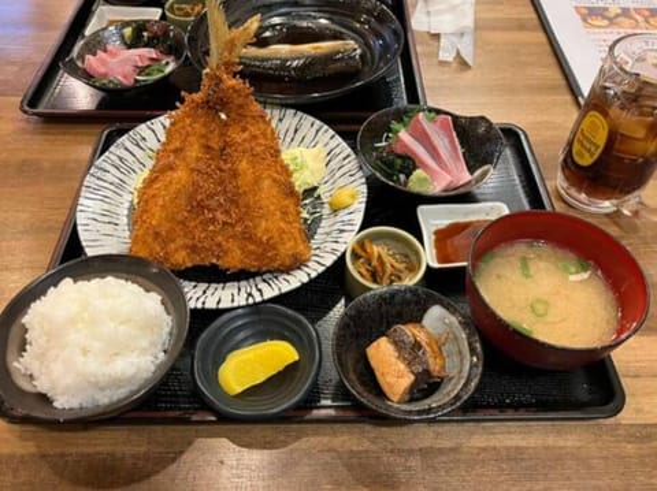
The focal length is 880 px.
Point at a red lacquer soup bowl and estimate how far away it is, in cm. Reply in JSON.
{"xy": [582, 248], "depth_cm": 59.6}
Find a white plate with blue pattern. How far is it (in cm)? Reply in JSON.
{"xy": [215, 282], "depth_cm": 62.1}
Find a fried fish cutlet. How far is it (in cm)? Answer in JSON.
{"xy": [221, 185], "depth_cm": 64.3}
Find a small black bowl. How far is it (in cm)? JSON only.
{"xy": [466, 130], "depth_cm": 70.4}
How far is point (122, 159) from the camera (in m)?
0.683
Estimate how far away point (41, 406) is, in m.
0.513
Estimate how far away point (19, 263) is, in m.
0.631
